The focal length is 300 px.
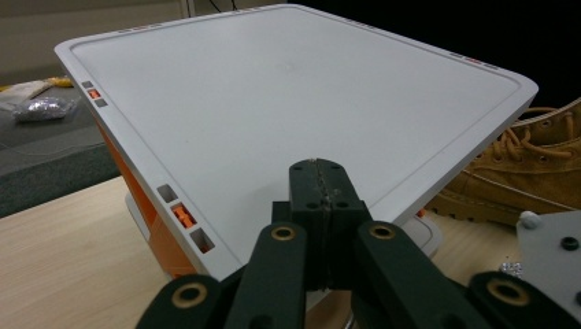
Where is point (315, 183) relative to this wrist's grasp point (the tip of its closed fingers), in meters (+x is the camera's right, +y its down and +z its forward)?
(-0.002, -0.002, -0.025)

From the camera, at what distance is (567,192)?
0.822ft

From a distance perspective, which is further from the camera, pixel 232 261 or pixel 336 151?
pixel 336 151

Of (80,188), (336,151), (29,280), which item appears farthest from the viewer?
(80,188)

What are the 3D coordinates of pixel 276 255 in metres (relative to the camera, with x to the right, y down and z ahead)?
(-0.003, 0.019, 0.062)

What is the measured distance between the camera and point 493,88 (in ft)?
0.620

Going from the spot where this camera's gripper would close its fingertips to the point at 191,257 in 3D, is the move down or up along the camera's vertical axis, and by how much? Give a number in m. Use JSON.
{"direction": "down", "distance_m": 0.022}

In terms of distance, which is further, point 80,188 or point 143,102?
point 80,188

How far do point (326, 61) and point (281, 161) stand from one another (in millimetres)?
126

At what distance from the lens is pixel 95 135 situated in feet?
4.630

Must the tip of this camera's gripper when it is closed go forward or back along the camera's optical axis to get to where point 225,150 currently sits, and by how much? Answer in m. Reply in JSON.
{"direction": "forward", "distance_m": 0.020}

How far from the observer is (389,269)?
5.8cm

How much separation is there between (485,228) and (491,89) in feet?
0.659

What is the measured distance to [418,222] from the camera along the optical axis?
0.316 m

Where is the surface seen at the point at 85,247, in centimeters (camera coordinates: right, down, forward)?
(-19.7, 7.9, 28.4)

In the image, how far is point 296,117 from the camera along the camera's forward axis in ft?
0.513

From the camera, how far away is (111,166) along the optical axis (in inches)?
49.59

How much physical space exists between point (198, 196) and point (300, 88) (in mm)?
100

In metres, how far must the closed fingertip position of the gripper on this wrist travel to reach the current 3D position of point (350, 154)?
0.027

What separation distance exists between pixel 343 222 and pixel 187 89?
13.6 cm

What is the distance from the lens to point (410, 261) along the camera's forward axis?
0.060 metres

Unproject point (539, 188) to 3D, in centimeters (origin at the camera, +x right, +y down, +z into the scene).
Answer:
(22.2, 2.1, 26.3)

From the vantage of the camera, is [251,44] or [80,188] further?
[80,188]

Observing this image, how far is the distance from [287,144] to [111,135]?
8.3 cm

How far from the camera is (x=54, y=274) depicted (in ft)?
0.857

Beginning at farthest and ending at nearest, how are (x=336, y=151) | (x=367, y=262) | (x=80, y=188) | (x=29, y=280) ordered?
(x=80, y=188) → (x=29, y=280) → (x=336, y=151) → (x=367, y=262)

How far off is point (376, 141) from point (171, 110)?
0.106m
